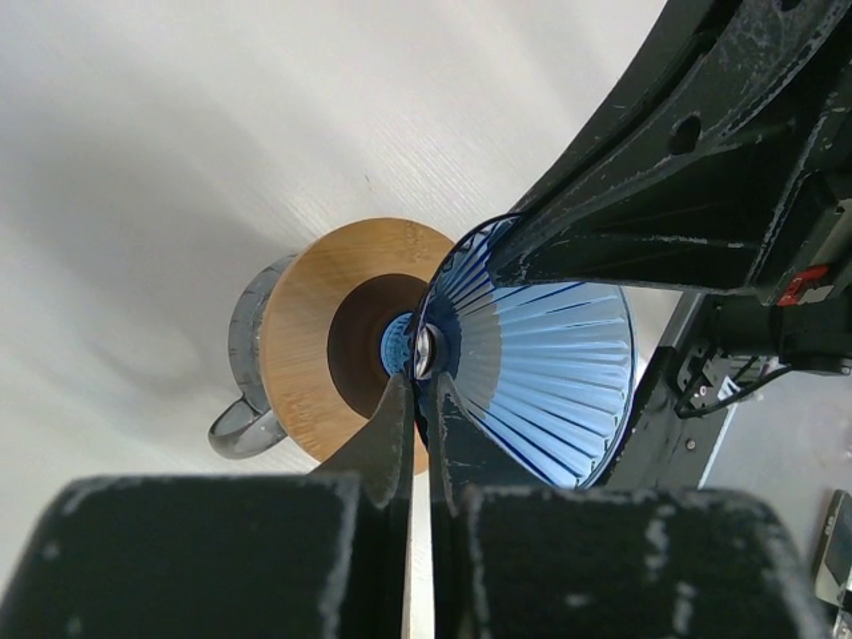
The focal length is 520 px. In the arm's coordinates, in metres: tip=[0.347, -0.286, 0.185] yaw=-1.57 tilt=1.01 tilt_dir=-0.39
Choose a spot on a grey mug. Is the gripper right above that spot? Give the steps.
Grey mug: pixel (240, 366)
Spot straight below the gripper: (329, 370)
Error right in the picture ~ -0.017 m
Error up in the picture ~ -0.002 m
Picture right, in the arm's axes = (cos(yaw), sin(yaw)) = (cos(-1.57), sin(-1.57)) = (0.001, -1.000)
Picture up, in the arm's axes = (-sin(yaw), cos(yaw)) = (1.000, 0.001)
Move = error right * picture right + error up * picture up = -0.017 * (0.001, -1.000) + (-0.002) * (1.000, 0.001) = (-0.002, 0.017) m
New position = tip + move = (0.347, -0.286) + (-0.002, 0.017) = (0.345, -0.269) m
Distance to move = sqrt((-0.002)**2 + 0.017**2) = 0.017 m
Lined up (within 0.02 m)? 0.017 < 0.02, so yes
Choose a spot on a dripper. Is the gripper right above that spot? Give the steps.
Dripper: pixel (546, 373)
Spot straight below the gripper: (329, 370)
Error right in the picture ~ 0.061 m
Error up in the picture ~ 0.000 m
Picture right, in the arm's axes = (cos(yaw), sin(yaw)) = (cos(-1.57), sin(-1.57)) = (0.001, -1.000)
Picture up, in the arm's axes = (-sin(yaw), cos(yaw)) = (1.000, 0.001)
Move = error right * picture right + error up * picture up = 0.061 * (0.001, -1.000) + 0.000 * (1.000, 0.001) = (0.000, -0.061) m
New position = tip + move = (0.347, -0.286) + (0.000, -0.061) = (0.347, -0.347) m
Distance to move = sqrt(0.000**2 + (-0.061)**2) = 0.061 m
Lined up (within 0.02 m)? 0.061 >= 0.02, so no
